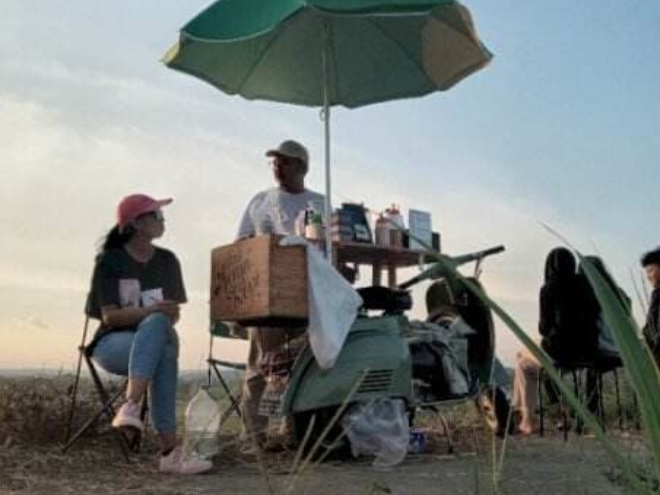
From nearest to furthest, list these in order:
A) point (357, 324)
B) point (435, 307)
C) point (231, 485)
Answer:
point (231, 485)
point (357, 324)
point (435, 307)

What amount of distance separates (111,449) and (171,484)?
131 cm

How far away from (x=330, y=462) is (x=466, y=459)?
656mm

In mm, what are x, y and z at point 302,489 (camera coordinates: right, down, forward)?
(-98, 886, 3400)

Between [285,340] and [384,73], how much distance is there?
201 centimetres

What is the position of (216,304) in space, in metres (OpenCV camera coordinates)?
(-0.59, 0.30, 4.83)

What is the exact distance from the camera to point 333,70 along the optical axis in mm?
6040

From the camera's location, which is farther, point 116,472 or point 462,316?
point 462,316

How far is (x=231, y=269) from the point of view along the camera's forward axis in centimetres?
475

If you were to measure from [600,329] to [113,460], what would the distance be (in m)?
3.19

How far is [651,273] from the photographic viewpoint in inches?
270

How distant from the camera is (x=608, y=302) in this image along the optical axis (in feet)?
3.67

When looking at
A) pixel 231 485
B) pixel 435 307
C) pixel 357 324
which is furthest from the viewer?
pixel 435 307

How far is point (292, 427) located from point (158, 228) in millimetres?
1245

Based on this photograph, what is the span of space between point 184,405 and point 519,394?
2318mm

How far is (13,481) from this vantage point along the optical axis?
153 inches

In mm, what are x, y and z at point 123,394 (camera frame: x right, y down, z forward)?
(-1133, 809, 5124)

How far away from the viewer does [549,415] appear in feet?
22.7

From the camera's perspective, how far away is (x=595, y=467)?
4.12m

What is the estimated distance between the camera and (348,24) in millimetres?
5732

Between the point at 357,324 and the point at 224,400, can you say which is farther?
the point at 224,400

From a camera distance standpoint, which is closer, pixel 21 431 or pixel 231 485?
pixel 231 485

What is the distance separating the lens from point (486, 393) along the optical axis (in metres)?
5.50
